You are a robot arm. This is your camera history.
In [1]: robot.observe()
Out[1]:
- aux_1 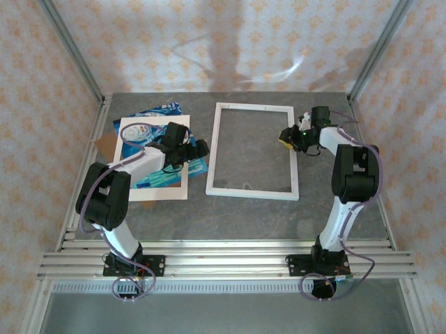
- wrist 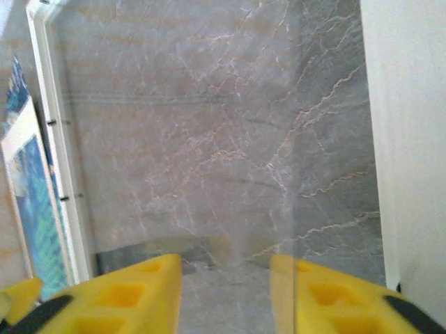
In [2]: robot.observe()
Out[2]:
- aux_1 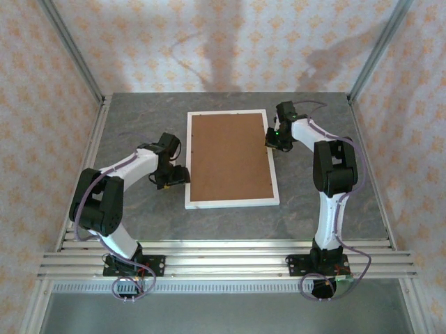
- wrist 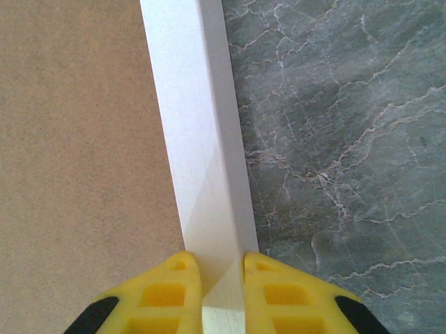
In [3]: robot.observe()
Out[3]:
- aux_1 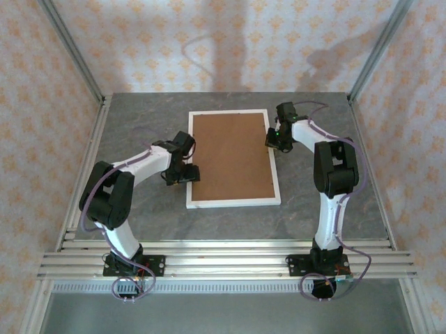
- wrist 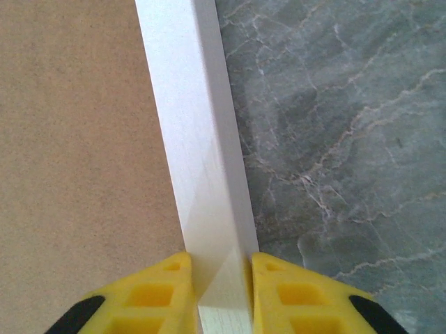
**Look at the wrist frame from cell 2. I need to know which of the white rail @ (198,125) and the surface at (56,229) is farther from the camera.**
surface at (56,229)

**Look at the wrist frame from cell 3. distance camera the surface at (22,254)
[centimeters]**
15.0

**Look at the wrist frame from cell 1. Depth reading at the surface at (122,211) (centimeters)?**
25.6

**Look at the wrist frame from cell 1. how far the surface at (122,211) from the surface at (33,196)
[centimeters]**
32.1

